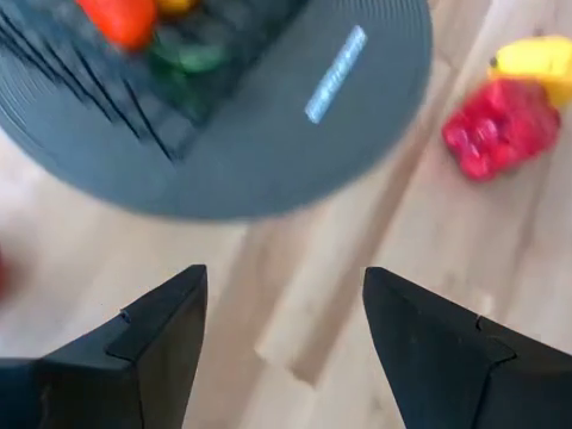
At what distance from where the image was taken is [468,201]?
0.30 m

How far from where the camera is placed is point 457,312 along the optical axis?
8.0cm

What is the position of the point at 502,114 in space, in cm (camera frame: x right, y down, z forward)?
(13.9, -6.4, 25.9)

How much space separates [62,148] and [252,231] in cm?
14.0

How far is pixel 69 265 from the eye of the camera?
0.23 meters

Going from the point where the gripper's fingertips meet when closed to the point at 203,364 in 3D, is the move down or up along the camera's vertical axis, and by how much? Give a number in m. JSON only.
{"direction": "down", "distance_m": 0.071}

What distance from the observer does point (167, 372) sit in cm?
6.9

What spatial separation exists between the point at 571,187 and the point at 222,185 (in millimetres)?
274

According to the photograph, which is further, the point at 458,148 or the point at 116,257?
the point at 458,148

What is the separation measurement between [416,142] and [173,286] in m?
0.26

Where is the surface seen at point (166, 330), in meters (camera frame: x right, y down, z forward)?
(-0.021, 0.021, 0.067)

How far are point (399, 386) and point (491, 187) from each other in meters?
0.26

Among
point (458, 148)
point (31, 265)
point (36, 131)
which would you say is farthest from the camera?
point (458, 148)

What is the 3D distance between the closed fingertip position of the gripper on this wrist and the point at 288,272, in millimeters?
148

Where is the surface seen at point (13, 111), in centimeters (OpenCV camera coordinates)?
(-18.8, -7.1, 25.2)

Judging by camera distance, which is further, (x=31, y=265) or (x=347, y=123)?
(x=347, y=123)

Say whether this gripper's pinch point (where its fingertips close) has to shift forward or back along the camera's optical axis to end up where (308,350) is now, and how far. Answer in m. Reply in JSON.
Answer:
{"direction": "forward", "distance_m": 0.135}

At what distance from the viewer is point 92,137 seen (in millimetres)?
257

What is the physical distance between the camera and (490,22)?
0.36 meters

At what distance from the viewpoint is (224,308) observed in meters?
0.24

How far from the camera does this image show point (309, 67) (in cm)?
30.5

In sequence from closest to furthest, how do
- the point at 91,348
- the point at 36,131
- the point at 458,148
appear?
the point at 91,348
the point at 36,131
the point at 458,148

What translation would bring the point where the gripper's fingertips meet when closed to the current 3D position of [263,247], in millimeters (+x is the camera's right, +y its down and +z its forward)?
(-17, 2, 148)

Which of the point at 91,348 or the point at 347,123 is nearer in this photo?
the point at 91,348

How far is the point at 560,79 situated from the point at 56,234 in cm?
36.5

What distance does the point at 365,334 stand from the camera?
0.26 metres

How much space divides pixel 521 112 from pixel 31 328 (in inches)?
13.11
